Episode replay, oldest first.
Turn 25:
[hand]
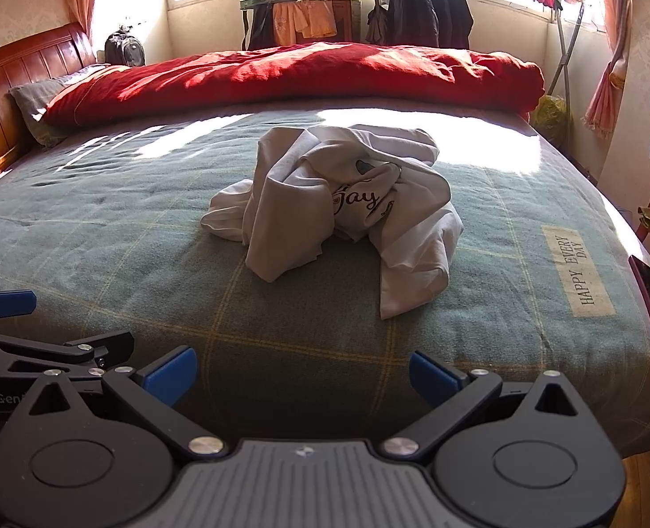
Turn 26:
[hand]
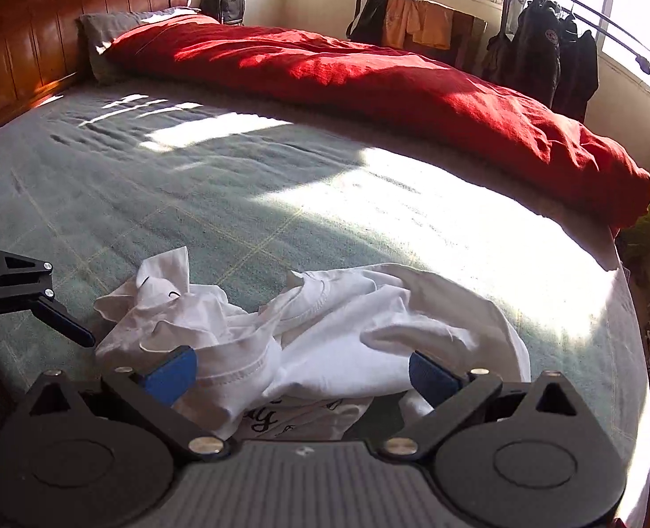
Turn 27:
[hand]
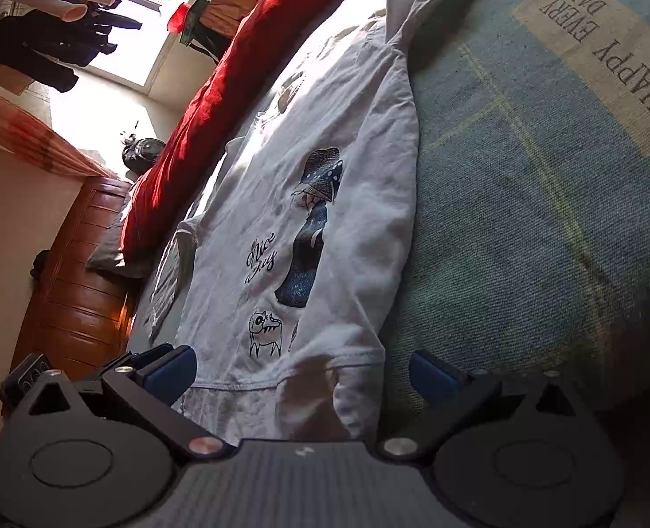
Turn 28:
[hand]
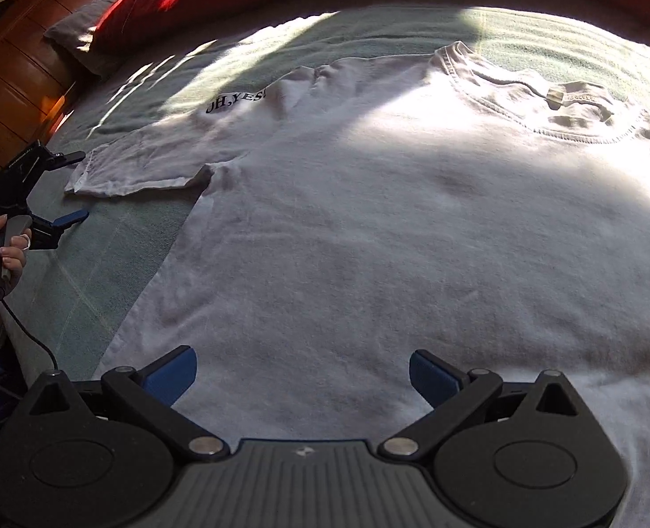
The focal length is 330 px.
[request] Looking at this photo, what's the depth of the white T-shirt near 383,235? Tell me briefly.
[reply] Estimated at 0.200 m.
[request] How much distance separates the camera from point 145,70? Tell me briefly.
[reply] Somewhere near 0.592 m.
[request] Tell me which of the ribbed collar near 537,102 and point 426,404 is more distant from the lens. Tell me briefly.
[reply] The ribbed collar near 537,102 is the farther one.
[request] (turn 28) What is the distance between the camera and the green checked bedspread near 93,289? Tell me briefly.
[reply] Its depth is about 0.301 m.
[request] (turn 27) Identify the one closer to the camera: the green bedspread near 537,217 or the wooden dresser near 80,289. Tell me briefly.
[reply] The green bedspread sits closer.
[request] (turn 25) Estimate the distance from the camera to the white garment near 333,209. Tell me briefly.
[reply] Close to 0.323 m.
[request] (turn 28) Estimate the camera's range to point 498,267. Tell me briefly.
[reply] 0.166 m.
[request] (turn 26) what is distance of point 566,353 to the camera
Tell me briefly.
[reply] That's 0.335 m.
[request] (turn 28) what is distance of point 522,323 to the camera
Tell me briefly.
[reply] About 0.151 m.
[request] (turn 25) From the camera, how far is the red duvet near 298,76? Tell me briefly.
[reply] Somewhere near 0.814 m.
